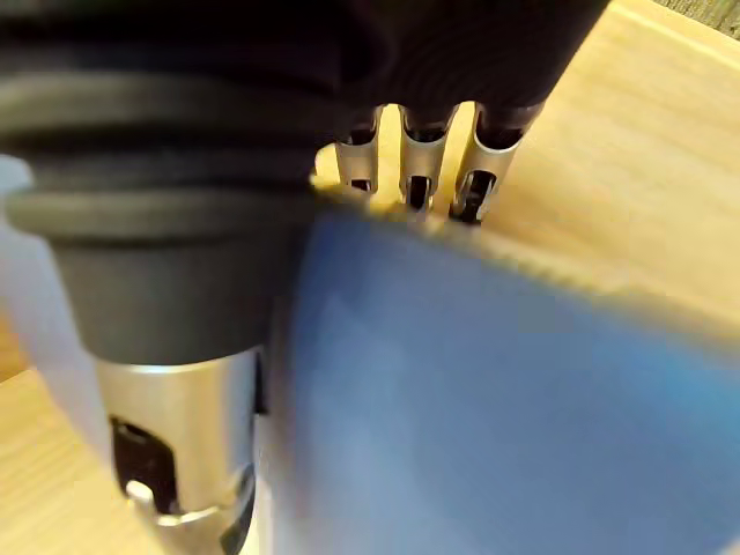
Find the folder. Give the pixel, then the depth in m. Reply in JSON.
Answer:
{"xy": [497, 393], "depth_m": 0.099}

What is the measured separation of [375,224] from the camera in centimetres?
9.4

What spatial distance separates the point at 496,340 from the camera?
0.339 ft

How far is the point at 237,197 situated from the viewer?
2.11 inches

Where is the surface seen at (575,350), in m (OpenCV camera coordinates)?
(0.058, 0.016, 0.094)

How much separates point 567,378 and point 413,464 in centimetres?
4.9

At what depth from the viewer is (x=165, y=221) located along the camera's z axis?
4.9 cm

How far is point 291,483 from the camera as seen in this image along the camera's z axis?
13.5 cm

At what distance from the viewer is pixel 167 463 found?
70mm

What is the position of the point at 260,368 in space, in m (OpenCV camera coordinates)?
(-0.022, 0.017, 0.076)

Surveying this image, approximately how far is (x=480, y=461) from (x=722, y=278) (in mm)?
135

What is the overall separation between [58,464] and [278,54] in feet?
1.308

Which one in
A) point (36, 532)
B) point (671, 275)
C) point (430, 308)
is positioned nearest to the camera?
point (430, 308)

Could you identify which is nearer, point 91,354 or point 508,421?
point 91,354

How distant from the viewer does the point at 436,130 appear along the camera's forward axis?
110 mm

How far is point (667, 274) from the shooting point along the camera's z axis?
0.462ft

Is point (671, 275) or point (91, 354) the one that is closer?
point (91, 354)

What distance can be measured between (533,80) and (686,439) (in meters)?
0.080
